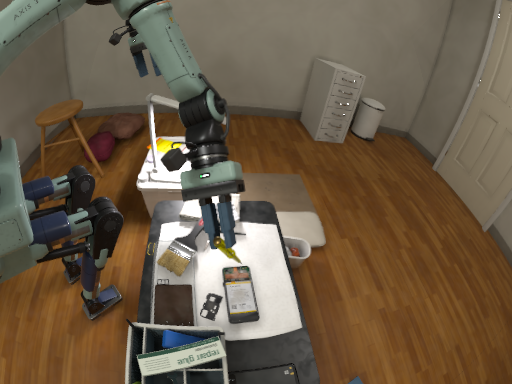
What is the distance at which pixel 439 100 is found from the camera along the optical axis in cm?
180.2

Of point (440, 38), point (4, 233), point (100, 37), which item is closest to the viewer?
point (4, 233)

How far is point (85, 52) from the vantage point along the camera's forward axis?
4.268ft

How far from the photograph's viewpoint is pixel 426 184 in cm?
162.4

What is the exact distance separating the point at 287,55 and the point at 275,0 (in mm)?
491

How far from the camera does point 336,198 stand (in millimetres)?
1284

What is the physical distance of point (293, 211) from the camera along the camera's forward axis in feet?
3.773

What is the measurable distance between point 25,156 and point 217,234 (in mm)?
1705

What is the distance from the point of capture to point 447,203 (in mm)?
1467

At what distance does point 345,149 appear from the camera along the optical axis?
1.788m

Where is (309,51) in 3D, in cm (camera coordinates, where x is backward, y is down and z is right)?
(-166.3, -119.4, 45.5)

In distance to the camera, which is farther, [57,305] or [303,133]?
[303,133]

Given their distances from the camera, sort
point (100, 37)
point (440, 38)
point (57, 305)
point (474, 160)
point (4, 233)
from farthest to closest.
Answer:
point (440, 38)
point (474, 160)
point (100, 37)
point (57, 305)
point (4, 233)

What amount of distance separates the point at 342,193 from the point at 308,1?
1.535 meters

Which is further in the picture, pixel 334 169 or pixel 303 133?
pixel 303 133

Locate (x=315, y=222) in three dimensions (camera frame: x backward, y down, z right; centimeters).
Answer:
(-105.9, 14.5, 28.3)

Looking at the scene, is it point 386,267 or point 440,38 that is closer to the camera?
point 386,267

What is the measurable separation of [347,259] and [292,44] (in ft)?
5.456

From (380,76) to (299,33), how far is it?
3.121 feet

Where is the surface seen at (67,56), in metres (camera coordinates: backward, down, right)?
(-1.261, -1.177, -1.638)

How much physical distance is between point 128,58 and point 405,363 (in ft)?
8.404

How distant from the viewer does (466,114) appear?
4.656 ft

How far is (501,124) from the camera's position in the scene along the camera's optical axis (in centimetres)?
105.6
